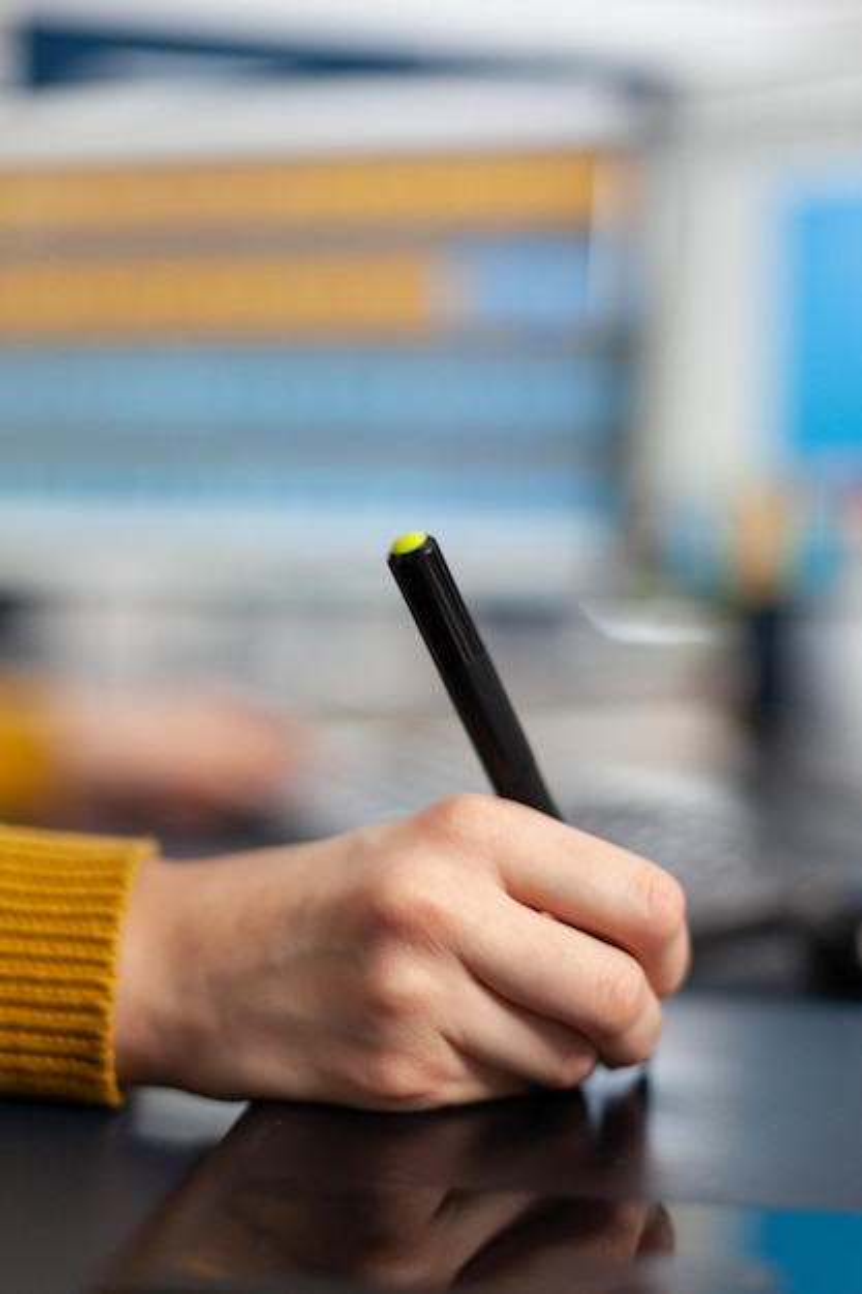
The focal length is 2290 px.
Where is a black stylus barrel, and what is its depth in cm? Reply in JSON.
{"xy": [468, 672], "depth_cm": 46.1}
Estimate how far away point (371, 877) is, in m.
0.467
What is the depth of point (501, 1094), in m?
0.472
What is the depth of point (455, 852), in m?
0.468
